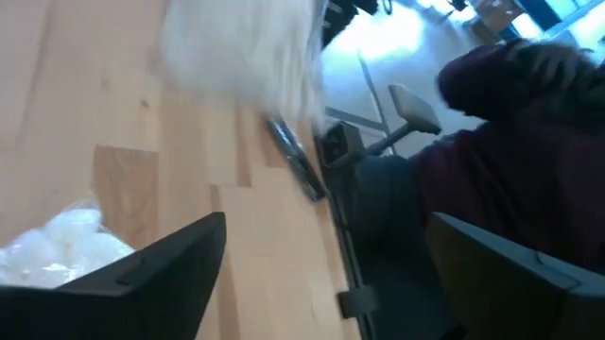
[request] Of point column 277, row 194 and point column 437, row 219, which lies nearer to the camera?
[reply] Point column 437, row 219, I think.
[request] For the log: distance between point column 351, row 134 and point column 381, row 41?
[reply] Roughly 296.4 cm in a straight line.
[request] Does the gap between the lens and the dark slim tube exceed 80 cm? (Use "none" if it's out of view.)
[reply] No
